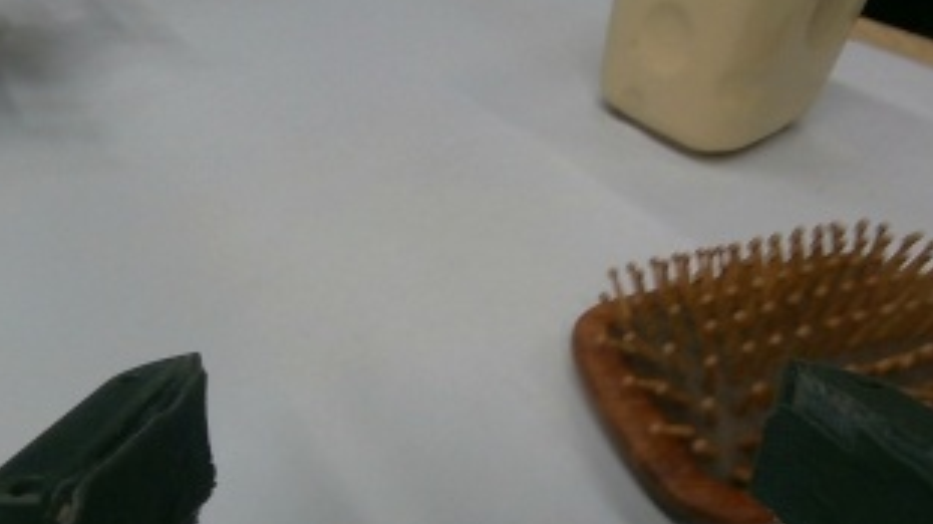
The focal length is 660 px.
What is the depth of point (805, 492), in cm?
8.5
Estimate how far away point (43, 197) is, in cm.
27.8
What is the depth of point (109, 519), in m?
0.068
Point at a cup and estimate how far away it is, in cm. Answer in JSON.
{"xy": [723, 61], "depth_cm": 26.3}
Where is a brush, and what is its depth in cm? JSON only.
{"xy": [756, 353], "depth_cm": 18.9}
